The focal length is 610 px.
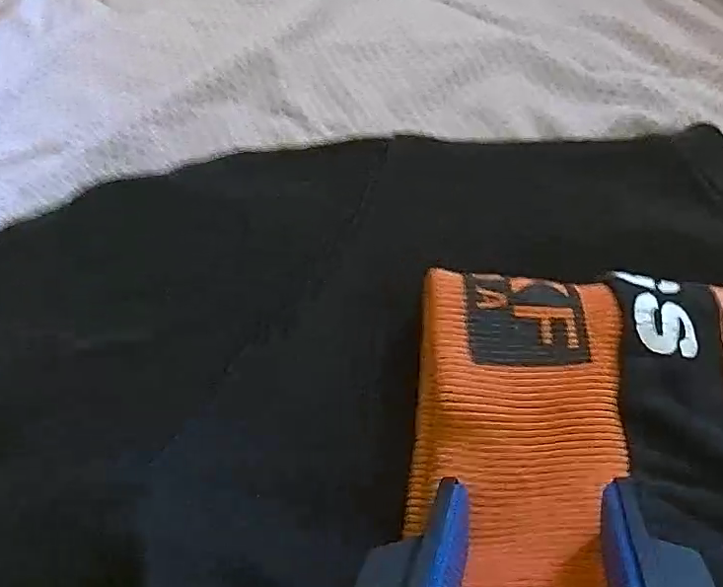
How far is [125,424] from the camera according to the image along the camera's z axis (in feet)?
0.434

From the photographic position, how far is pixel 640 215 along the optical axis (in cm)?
18.3

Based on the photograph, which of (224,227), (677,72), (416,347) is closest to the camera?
(416,347)

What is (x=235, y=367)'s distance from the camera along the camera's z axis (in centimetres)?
14.6

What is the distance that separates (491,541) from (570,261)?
91 mm

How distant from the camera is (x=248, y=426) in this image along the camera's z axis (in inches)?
5.26

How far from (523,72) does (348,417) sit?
185mm

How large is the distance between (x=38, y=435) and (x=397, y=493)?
0.291 feet

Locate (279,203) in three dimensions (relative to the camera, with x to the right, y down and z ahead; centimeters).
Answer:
(-2.6, -2.7, 18.3)

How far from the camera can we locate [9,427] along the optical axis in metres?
0.133

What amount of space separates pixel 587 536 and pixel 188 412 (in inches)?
3.62

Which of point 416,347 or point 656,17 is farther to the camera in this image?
point 656,17

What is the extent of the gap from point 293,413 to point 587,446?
66mm

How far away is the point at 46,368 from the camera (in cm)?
14.5

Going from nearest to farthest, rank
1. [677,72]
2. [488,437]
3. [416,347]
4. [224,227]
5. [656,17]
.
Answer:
[488,437]
[416,347]
[224,227]
[677,72]
[656,17]

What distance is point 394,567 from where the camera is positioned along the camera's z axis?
0.089m

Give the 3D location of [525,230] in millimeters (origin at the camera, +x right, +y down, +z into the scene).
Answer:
(48, -19, 176)

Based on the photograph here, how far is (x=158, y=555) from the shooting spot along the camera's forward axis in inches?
4.14

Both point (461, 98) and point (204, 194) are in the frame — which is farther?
point (461, 98)

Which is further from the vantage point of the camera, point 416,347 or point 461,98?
point 461,98

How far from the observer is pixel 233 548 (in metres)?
0.111

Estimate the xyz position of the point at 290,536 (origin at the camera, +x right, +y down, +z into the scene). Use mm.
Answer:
(-16, 48, 115)

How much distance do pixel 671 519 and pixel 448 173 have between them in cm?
12.4
